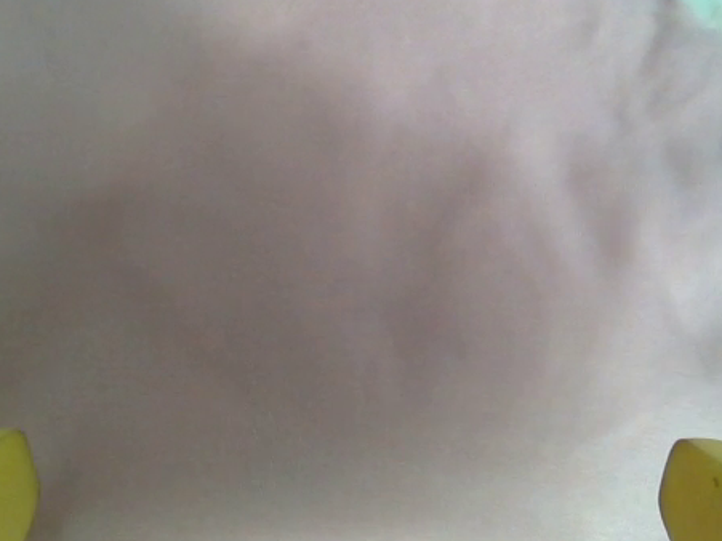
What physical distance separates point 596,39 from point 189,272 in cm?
19.4

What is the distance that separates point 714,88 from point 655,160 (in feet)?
0.25

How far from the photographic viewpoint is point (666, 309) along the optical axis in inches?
9.81

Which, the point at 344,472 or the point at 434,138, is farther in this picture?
the point at 434,138

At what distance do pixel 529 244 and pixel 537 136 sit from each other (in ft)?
0.13

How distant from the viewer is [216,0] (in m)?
0.15

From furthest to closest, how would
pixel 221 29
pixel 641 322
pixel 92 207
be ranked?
pixel 641 322
pixel 221 29
pixel 92 207

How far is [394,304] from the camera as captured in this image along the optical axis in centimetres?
17.2

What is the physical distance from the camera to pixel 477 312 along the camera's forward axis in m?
0.19

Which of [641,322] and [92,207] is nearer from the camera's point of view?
[92,207]

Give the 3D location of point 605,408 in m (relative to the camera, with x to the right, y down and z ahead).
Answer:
(0.083, 0.047, 0.219)

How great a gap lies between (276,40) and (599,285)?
14.1 centimetres

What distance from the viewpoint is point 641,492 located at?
0.22 m

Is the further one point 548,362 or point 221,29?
point 548,362

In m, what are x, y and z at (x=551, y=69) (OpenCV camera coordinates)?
(0.070, -0.073, 0.228)

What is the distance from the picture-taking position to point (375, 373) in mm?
165

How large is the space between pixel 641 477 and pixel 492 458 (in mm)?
74

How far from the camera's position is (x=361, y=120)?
174mm

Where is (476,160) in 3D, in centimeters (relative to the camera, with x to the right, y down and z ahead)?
(3.6, -3.5, 19.8)

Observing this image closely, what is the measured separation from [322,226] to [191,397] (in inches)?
2.11

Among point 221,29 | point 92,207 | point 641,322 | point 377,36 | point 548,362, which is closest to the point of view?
point 92,207

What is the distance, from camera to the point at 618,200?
0.790 ft

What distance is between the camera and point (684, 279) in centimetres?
26.0
